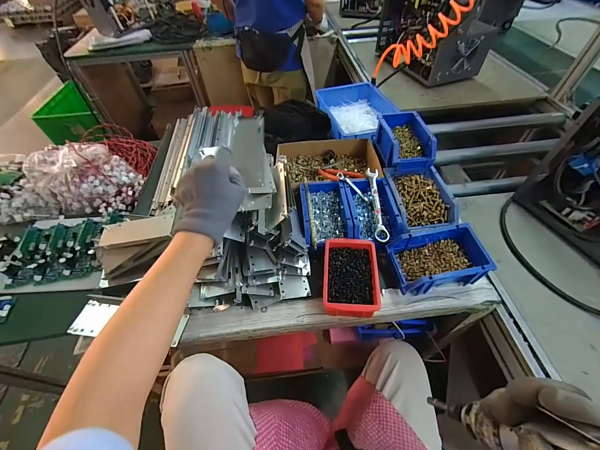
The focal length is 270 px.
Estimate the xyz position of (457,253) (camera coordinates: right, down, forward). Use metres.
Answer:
(0.310, 0.057, 0.524)

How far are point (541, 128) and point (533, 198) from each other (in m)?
0.72

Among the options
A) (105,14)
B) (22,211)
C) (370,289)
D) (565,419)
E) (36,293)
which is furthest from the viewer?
(105,14)

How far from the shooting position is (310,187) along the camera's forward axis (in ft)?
2.09

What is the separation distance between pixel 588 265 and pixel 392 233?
41.7cm

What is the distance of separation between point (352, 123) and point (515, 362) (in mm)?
701

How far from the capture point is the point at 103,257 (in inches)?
21.97

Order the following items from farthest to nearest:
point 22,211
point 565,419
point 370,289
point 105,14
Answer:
1. point 105,14
2. point 22,211
3. point 370,289
4. point 565,419

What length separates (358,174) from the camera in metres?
0.72

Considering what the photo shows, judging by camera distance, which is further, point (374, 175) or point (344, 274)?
point (374, 175)

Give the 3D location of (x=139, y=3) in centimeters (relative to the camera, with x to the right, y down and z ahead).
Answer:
(-99.0, -136.5, 164.6)

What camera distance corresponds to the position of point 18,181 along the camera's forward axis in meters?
0.79

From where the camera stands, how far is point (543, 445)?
19.8cm

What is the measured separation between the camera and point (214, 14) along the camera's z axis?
1.56m

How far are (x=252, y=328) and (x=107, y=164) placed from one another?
0.65 meters

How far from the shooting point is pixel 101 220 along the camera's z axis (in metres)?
0.74

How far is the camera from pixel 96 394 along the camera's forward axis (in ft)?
0.75

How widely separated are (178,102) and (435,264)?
2.21 m

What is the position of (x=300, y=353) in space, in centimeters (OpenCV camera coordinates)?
(0.2, 38.0, 78.8)

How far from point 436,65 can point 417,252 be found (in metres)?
0.88

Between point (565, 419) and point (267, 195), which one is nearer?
point (565, 419)

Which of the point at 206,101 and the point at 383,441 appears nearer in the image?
the point at 383,441

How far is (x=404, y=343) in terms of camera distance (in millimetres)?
672
